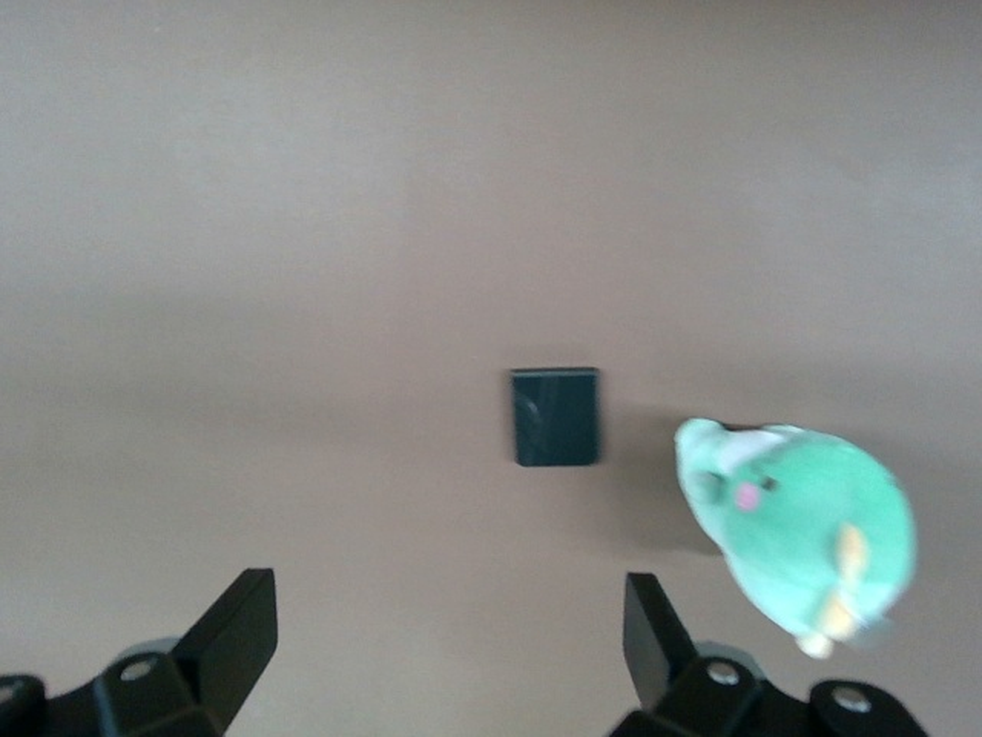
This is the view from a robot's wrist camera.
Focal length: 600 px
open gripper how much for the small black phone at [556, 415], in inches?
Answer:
2.9
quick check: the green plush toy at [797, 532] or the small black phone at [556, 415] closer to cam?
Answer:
green plush toy
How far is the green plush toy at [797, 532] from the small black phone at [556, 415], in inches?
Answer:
8.6
